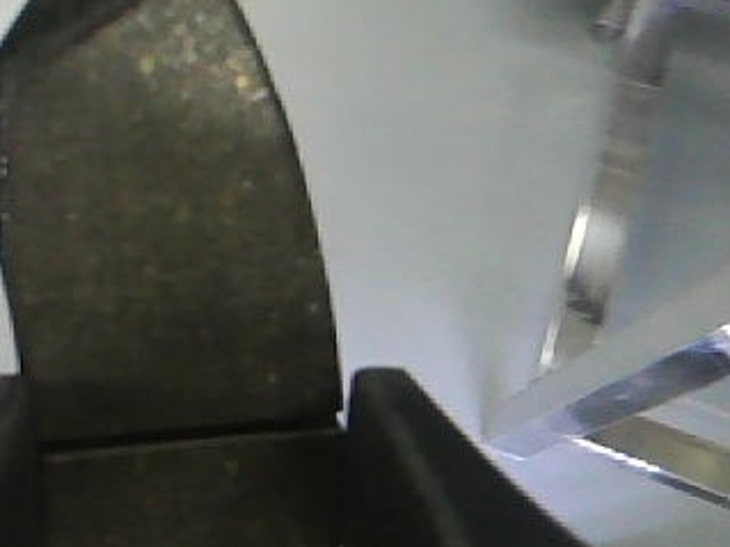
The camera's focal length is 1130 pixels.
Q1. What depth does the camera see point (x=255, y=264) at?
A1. 127 mm.

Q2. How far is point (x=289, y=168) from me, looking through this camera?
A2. 126 mm.

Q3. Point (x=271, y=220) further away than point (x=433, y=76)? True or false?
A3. False.

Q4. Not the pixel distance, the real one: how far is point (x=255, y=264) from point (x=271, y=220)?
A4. 5 mm.

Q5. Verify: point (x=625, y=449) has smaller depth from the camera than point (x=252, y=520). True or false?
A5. False.

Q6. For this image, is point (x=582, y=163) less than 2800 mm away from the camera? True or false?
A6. True.

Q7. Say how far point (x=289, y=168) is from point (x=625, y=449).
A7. 831 mm.

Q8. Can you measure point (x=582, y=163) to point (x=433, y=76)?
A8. 176 mm.

